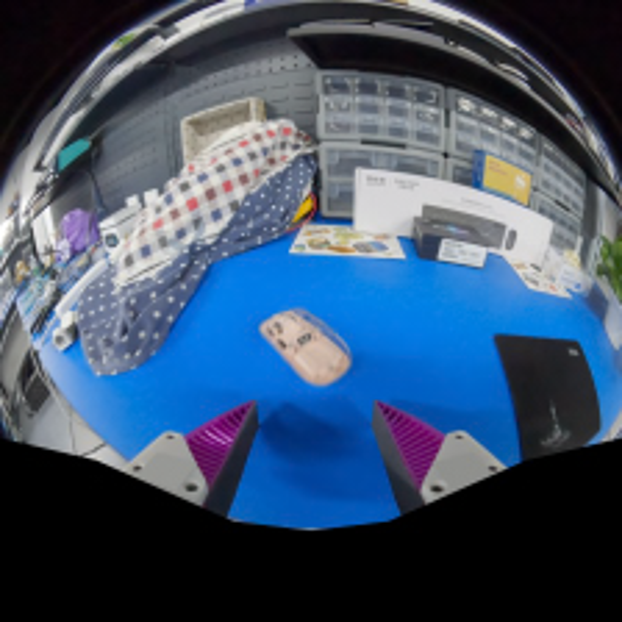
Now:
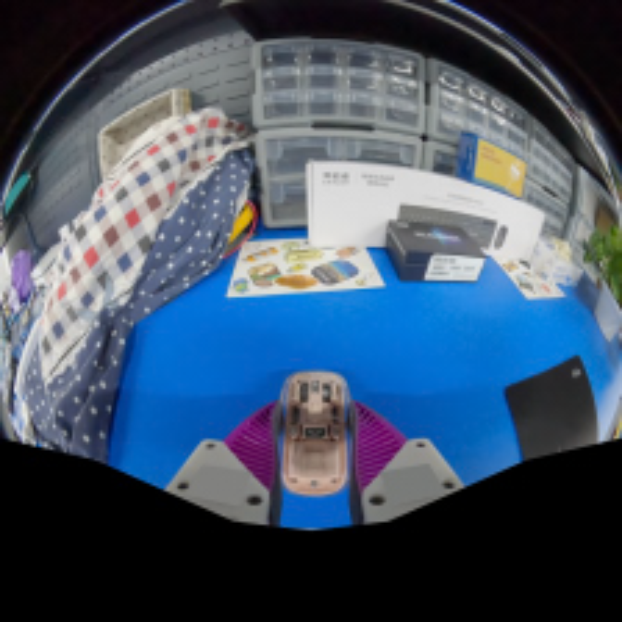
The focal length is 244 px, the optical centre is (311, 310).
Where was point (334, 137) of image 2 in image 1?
[377, 151]
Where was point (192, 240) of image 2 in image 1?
[269, 210]
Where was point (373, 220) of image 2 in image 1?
[402, 215]
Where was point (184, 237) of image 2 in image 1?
[263, 207]
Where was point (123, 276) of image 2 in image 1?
[213, 223]
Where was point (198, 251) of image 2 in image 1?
[271, 219]
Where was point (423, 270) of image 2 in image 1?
[436, 251]
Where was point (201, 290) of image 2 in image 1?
[268, 248]
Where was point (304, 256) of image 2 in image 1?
[349, 237]
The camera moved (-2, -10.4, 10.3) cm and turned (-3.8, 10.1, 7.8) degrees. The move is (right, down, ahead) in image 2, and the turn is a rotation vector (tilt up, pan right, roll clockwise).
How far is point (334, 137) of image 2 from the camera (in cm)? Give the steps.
Match in image 1: (377, 151)
Lens distortion: too large to triangulate
Depth by eye ≈ 32.0 cm
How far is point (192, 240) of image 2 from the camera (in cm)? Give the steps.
Match in image 1: (269, 210)
Lens distortion: too large to triangulate
Depth by eye ≈ 29.1 cm
